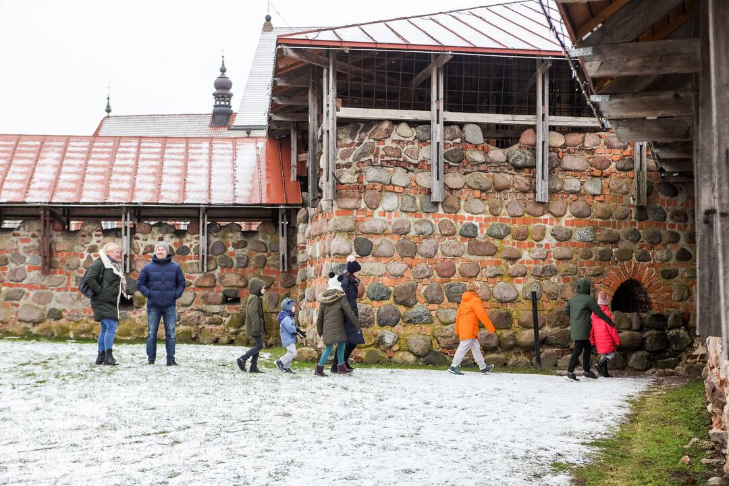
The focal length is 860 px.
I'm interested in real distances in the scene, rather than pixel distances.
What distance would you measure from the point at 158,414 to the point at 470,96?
7.76 metres

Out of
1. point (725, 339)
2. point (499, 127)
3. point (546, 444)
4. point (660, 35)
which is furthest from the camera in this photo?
point (499, 127)

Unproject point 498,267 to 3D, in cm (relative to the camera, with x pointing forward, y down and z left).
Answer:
(1210, 35, -188)

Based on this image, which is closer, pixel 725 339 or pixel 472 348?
pixel 725 339

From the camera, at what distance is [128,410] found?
708 centimetres

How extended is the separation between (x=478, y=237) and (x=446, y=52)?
260 centimetres

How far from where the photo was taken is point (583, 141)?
12.5m

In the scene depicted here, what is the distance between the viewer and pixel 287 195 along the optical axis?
50.5 feet

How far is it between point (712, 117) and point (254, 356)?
629 cm

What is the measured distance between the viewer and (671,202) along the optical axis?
41.8 ft

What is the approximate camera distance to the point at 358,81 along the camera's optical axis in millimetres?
12898

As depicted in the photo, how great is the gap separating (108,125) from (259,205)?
1948 cm

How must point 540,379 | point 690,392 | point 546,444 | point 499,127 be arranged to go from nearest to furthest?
point 546,444
point 690,392
point 540,379
point 499,127

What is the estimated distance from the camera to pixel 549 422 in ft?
23.2

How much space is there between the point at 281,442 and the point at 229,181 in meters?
10.3

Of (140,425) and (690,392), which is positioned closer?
(140,425)

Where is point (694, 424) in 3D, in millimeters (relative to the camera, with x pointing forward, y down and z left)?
(7102, 1491, -2713)

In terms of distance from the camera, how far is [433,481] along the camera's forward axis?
5.04 meters

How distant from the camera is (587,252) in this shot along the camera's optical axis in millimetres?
12359

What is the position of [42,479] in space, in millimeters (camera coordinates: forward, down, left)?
(4902, 1344, 1827)

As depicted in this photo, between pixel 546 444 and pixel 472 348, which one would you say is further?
pixel 472 348

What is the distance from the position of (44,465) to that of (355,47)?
24.2ft

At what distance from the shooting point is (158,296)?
33.8 feet
